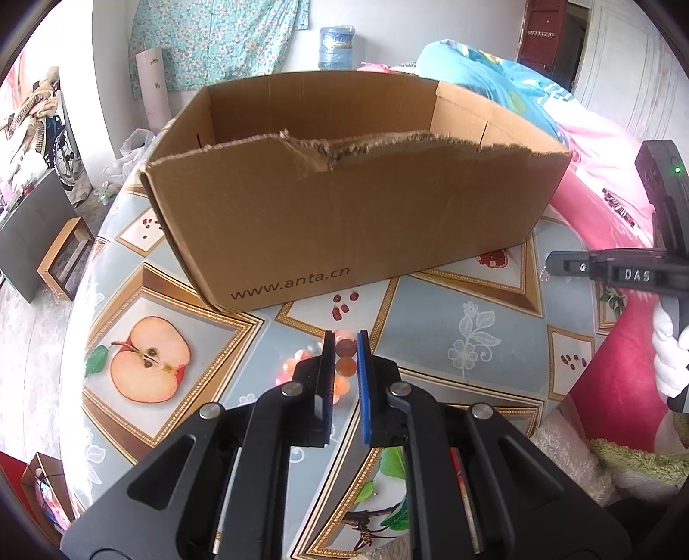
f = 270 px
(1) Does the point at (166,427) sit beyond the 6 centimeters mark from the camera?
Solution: Yes.
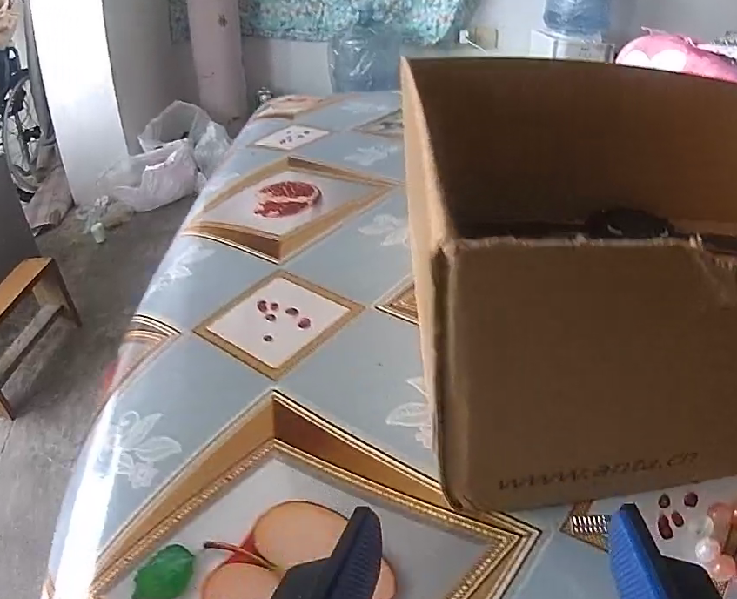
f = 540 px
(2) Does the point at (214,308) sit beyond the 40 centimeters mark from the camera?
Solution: No.
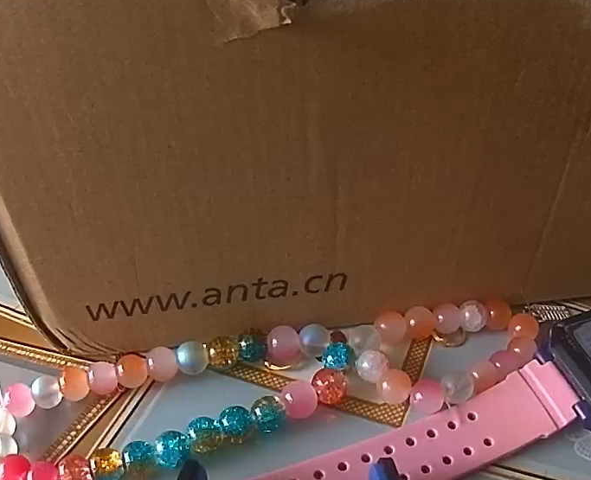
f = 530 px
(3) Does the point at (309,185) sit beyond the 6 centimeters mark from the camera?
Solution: Yes.
